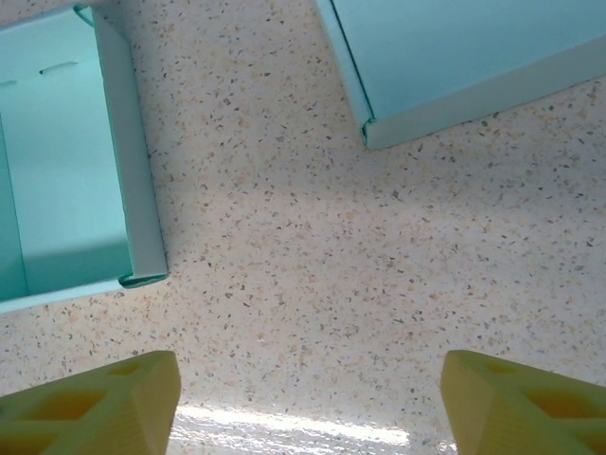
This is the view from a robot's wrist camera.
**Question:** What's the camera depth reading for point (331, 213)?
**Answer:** about 20.7 cm

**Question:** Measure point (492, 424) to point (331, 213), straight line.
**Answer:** about 14.7 cm

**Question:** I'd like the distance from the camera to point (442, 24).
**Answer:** about 15.8 cm

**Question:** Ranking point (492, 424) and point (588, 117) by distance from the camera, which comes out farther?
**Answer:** point (588, 117)

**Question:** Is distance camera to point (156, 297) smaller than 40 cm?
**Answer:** yes

